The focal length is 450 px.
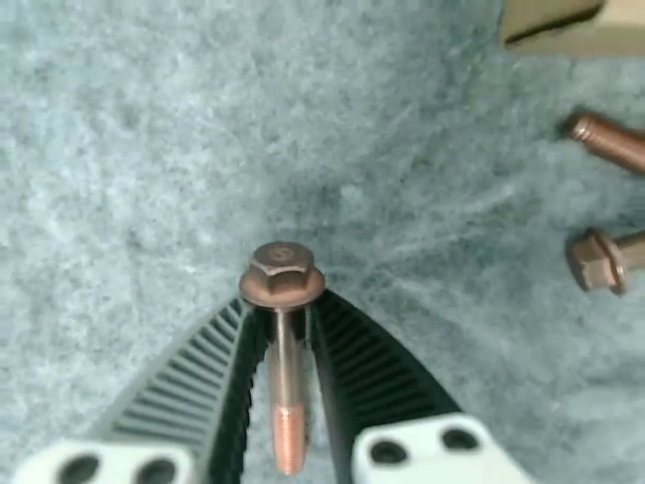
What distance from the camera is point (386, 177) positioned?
125 millimetres

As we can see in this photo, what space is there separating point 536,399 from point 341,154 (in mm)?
93

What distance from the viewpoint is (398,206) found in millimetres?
126

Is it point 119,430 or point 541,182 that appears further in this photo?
point 541,182

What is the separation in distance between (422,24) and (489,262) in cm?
6.6

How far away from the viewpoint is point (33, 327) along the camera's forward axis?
0.132m

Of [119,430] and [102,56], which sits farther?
[102,56]

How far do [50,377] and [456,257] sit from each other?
123 millimetres

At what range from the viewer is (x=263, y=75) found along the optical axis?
0.120m

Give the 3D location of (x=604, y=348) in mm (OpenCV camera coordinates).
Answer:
(83, 29, 134)

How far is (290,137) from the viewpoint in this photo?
0.404 feet

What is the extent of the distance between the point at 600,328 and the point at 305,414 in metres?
0.089

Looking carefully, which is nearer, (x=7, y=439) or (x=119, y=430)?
(x=119, y=430)

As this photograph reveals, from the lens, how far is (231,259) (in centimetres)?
12.9

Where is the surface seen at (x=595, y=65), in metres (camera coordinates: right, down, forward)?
(0.072, -0.048, 0.119)

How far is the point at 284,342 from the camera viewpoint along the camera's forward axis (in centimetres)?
11.7

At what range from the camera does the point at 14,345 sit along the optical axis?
5.23 inches

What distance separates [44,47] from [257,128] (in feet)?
0.192

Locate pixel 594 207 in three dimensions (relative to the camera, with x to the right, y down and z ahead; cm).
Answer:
(7.5, -1.2, 12.6)

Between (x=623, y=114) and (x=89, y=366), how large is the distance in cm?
16.4

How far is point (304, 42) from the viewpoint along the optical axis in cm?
11.9
